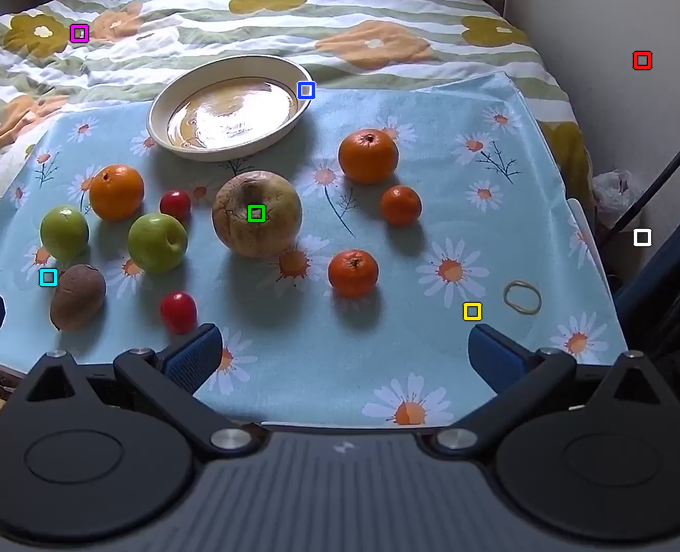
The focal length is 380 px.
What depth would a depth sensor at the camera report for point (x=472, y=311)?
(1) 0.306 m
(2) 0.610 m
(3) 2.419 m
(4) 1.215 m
1
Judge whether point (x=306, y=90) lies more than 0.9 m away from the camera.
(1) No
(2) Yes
1
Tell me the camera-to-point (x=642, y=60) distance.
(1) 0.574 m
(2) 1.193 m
1
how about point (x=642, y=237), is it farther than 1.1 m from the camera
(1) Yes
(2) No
2
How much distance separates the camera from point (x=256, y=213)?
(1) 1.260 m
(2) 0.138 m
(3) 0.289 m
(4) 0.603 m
3
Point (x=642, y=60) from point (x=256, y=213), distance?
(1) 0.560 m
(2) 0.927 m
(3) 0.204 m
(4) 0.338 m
2
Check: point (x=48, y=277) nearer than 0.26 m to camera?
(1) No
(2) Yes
1
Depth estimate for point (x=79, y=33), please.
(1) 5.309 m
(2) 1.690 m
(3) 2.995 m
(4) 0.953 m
4
